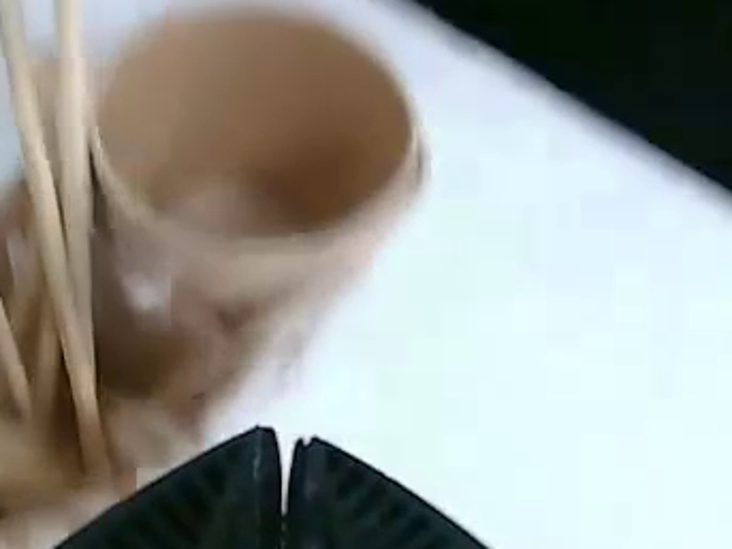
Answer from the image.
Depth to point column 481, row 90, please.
46.4 centimeters
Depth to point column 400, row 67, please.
46.1 centimeters
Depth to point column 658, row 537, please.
38.7 centimeters
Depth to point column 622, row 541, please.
38.3 centimeters
